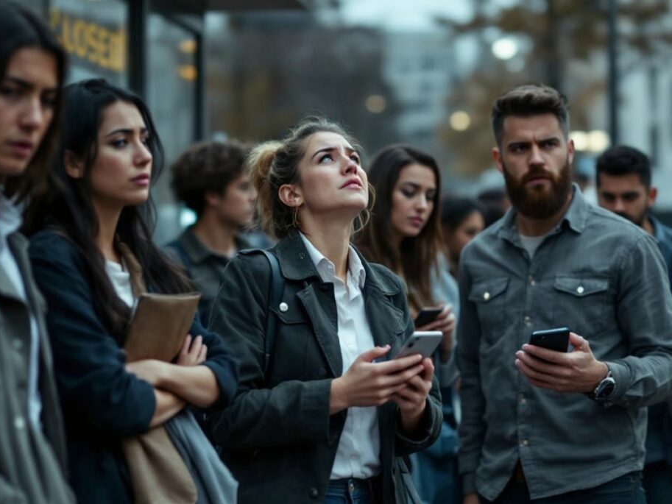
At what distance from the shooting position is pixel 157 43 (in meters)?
8.73

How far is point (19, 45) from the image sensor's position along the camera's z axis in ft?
9.79

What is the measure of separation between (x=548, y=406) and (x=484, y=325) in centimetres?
51

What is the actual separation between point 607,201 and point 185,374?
3.59 meters

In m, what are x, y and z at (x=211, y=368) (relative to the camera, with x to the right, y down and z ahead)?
(-0.37, 0.35, 3.55)

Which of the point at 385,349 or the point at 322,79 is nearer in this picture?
the point at 385,349

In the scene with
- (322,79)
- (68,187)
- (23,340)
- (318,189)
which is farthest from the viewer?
(322,79)

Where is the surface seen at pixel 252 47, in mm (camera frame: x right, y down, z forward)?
(-2593, -6380, 37004)

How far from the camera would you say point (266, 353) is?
157 inches

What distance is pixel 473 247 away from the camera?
5.34 meters

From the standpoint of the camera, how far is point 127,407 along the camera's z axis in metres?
3.23

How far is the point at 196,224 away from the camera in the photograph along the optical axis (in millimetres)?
7194

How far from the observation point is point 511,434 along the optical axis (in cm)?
486

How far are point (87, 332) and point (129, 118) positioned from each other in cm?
72

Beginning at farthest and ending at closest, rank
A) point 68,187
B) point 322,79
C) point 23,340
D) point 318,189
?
point 322,79, point 318,189, point 68,187, point 23,340

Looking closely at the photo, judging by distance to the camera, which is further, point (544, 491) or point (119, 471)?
point (544, 491)

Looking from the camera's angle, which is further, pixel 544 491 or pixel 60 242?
pixel 544 491

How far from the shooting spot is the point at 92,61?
7.72m

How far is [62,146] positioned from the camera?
355 centimetres

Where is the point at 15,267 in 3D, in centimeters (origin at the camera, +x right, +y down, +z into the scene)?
(-83, 4, 307)

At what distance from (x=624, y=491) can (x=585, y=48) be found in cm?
1871

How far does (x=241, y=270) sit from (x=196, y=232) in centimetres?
315

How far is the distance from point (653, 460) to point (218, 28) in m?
29.2
